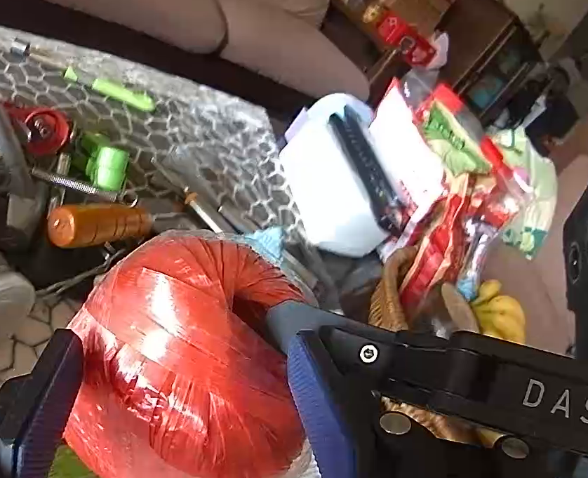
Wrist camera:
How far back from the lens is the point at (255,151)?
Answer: It's 62.3 cm away.
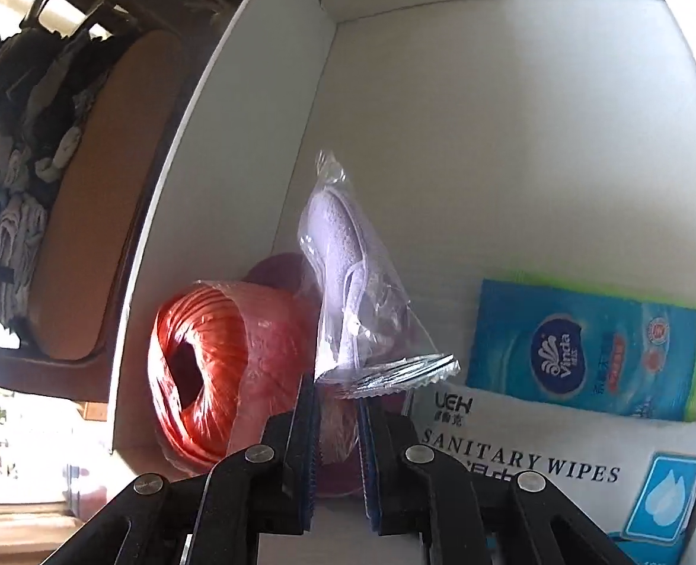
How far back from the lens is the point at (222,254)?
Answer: It's 21.9 cm away.
